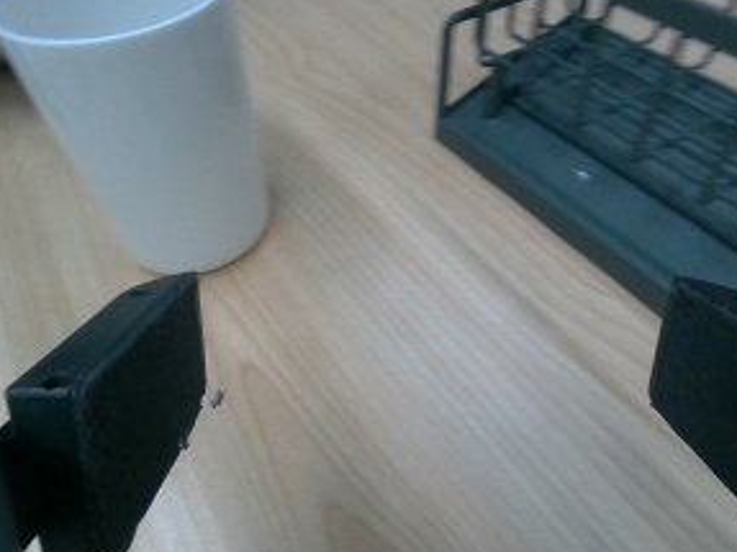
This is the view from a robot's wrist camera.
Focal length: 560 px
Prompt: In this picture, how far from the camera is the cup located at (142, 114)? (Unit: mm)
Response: 170 mm or so.

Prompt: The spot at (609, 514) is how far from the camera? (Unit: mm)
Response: Depth: 163 mm.

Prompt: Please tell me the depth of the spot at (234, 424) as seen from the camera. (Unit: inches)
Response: About 7.3 in from the camera.

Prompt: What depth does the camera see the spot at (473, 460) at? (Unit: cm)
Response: The camera is 17.5 cm from the spot at (473, 460).

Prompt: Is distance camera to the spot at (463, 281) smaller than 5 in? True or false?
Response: False.

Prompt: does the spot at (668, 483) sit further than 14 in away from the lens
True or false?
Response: False.

